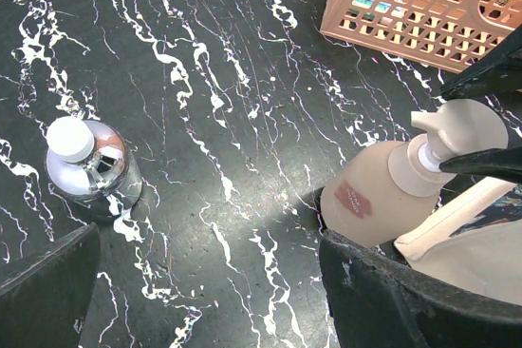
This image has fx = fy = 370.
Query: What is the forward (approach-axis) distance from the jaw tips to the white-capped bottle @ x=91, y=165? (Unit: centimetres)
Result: 12.9 centimetres
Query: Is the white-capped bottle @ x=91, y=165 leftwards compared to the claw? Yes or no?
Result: yes
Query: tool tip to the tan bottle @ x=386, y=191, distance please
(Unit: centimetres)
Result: 21.6 centimetres
